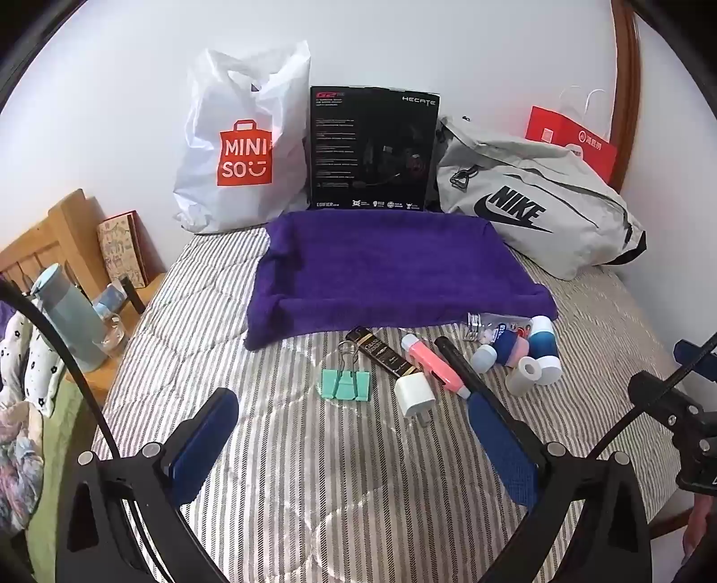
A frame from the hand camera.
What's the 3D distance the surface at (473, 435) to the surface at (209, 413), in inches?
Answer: My estimate is 8.4 in.
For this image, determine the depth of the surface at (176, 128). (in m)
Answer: It's roughly 0.400 m from the lens.
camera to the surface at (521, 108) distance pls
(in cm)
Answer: It's roughly 38.5 cm from the lens.
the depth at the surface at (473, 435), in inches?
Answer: 8.2 in or so.
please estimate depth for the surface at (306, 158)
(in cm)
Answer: Around 41.3 cm.
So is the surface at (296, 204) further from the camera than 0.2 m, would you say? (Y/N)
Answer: Y
